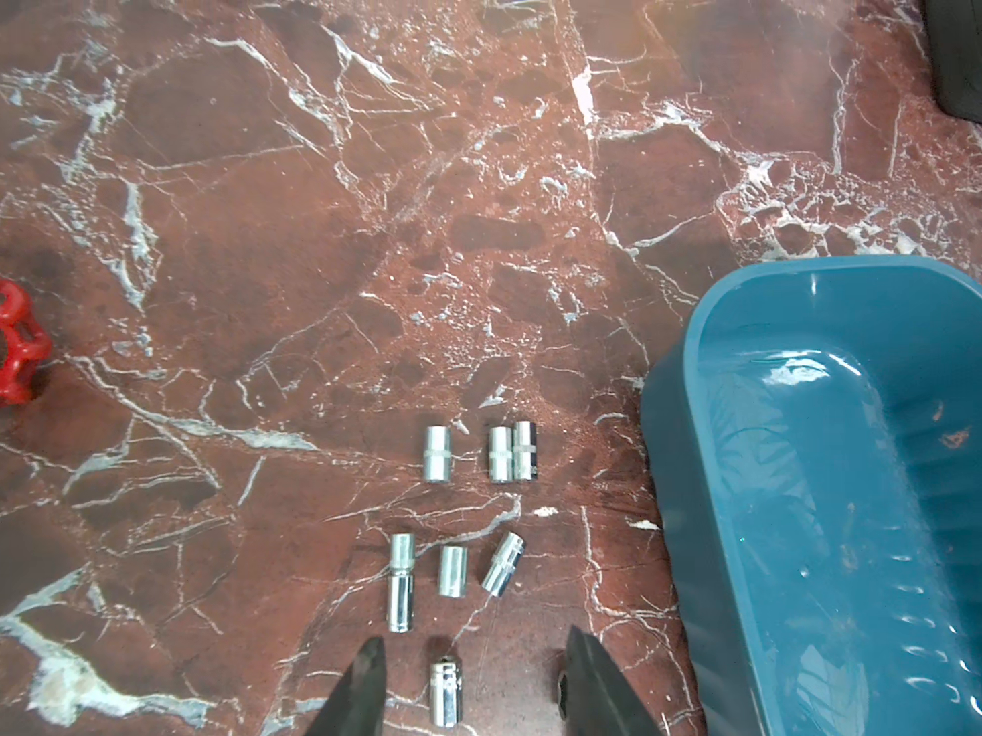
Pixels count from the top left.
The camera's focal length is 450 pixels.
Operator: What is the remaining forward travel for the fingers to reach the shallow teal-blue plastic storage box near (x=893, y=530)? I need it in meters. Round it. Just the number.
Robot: 0.12
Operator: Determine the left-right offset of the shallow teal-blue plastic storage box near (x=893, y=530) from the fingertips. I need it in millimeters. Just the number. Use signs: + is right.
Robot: 213
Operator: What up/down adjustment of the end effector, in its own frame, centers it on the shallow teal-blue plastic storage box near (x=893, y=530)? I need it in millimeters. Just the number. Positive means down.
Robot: 73
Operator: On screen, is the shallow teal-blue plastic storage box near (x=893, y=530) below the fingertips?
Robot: no
